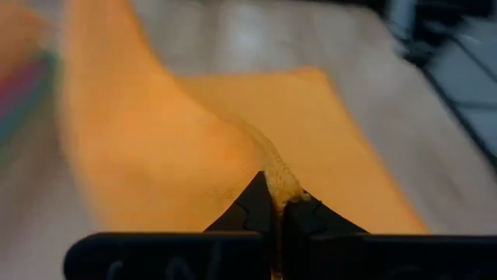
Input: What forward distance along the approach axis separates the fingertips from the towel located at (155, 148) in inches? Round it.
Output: 4 inches
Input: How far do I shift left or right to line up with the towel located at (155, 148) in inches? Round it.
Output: 4 inches to the left
